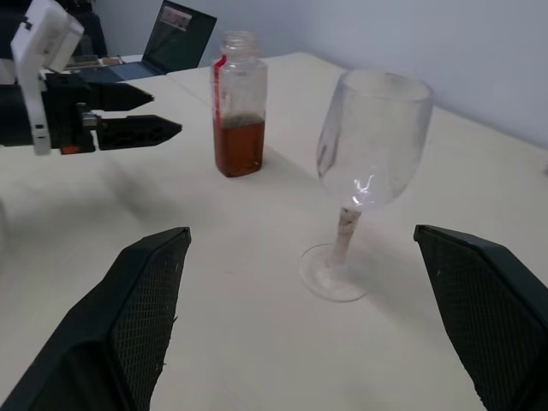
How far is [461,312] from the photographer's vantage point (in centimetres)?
7.9

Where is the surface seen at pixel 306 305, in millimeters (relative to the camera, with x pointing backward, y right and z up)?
(-274, 30, -81)

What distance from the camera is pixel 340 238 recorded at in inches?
10.73

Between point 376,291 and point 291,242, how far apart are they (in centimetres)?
8.8

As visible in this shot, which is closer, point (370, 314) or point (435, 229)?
point (435, 229)

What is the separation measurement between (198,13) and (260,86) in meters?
0.794

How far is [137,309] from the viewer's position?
0.066m

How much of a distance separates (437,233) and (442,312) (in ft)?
0.069

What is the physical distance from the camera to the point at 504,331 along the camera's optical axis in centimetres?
6.5

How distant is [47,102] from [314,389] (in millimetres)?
284

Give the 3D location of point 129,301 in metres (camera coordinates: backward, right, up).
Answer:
(-0.064, -0.026, -0.018)

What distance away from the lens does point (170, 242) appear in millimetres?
86

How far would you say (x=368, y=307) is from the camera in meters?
0.277

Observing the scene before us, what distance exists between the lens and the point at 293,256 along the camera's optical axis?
0.314 metres

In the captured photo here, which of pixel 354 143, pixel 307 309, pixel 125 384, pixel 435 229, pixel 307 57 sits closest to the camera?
pixel 125 384

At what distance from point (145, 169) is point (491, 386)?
0.399 m

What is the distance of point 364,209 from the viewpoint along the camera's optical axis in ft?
0.754

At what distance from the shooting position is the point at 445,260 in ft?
0.286

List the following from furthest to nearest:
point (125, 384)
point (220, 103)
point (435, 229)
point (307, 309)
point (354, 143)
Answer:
1. point (220, 103)
2. point (307, 309)
3. point (354, 143)
4. point (435, 229)
5. point (125, 384)

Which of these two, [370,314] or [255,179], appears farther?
[255,179]

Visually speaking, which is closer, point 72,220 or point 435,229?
point 435,229

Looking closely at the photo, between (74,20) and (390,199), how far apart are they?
25.4cm

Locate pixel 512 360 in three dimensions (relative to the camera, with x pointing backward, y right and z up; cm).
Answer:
(-6.3, 4.6, -2.9)
